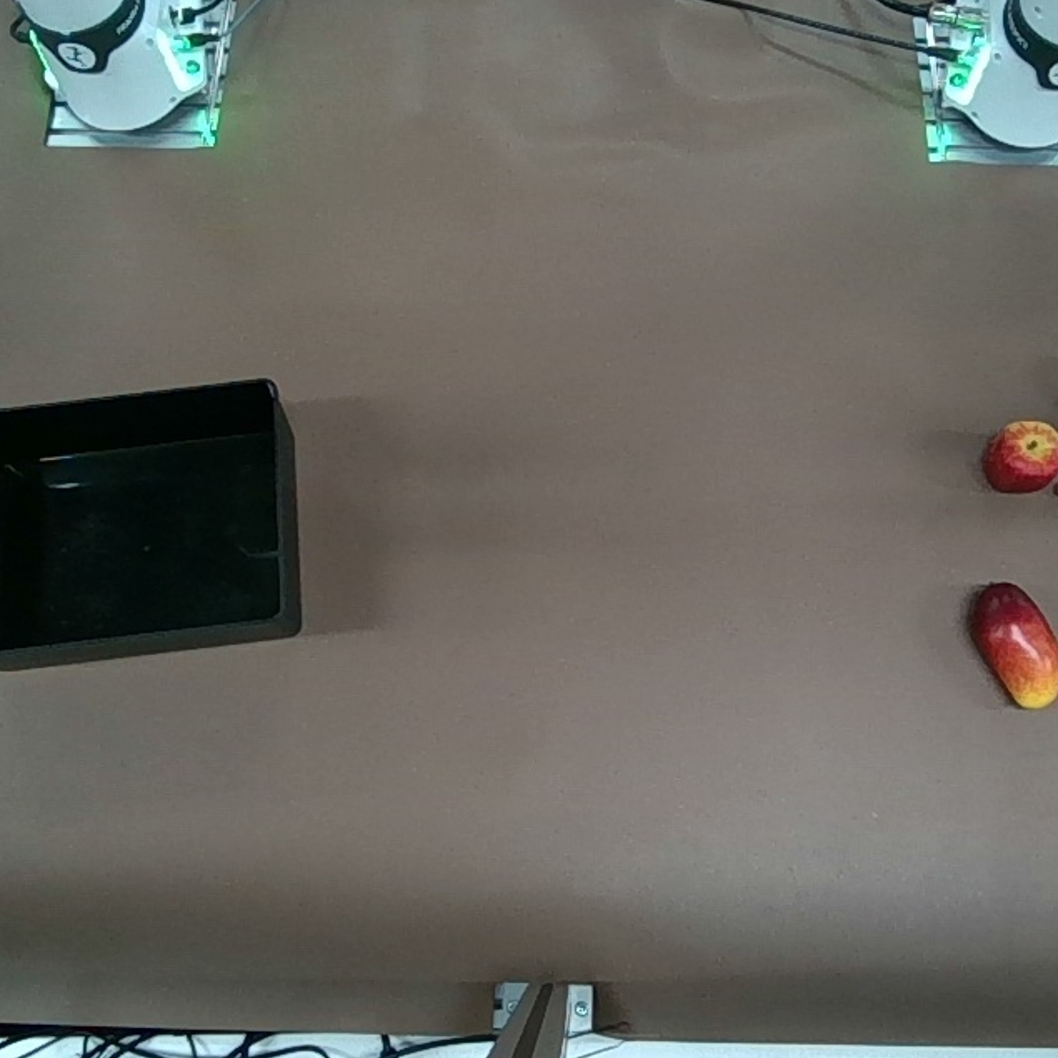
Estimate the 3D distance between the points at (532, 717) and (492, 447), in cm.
28.5
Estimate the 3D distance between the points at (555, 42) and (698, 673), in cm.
77.0
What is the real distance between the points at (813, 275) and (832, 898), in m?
0.652
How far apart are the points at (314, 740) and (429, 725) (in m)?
0.111
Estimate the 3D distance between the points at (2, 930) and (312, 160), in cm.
85.8
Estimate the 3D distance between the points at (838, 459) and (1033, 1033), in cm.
56.1
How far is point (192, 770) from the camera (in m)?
1.029
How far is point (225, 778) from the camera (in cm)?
102.8
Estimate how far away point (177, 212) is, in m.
1.230
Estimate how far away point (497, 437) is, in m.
1.143
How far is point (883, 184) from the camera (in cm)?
123.8
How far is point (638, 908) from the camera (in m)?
0.992
